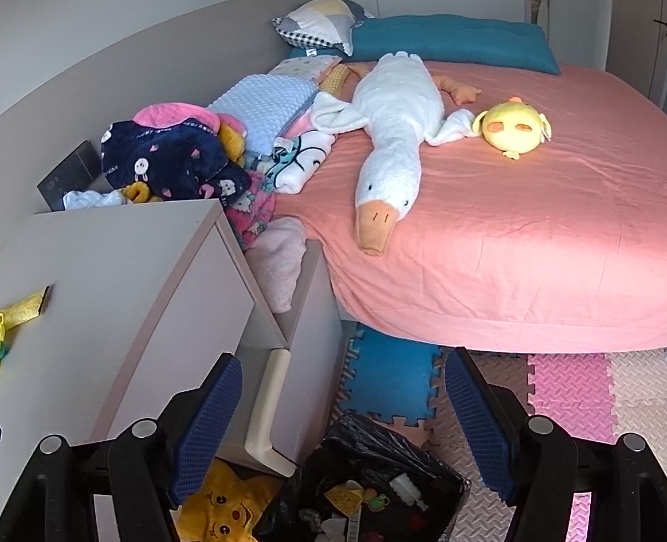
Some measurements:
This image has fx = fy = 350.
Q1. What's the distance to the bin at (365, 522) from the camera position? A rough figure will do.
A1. 27 inches.

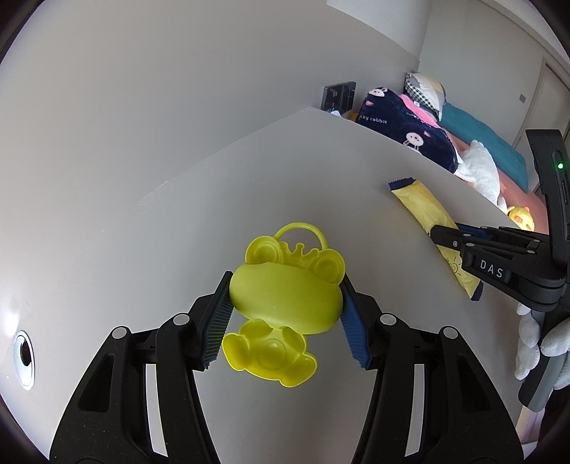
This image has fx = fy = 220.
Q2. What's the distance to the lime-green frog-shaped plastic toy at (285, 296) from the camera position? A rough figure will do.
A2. 4 inches.

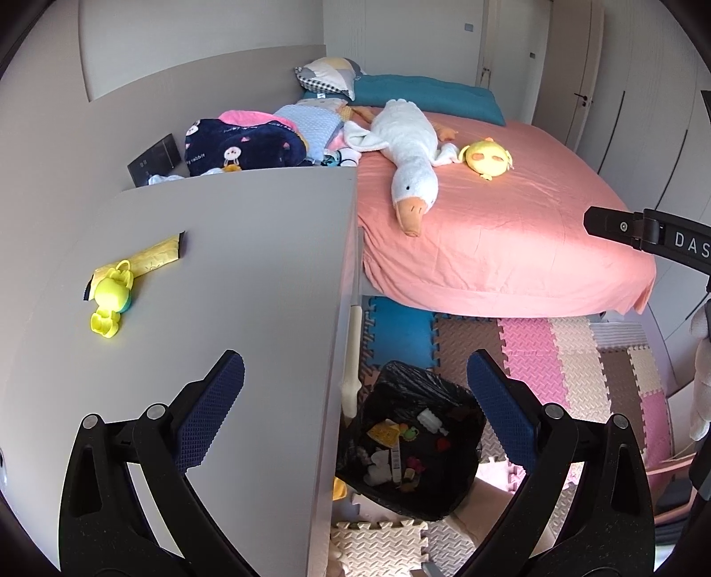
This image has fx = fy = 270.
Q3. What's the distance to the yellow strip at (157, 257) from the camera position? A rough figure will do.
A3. 9 inches.

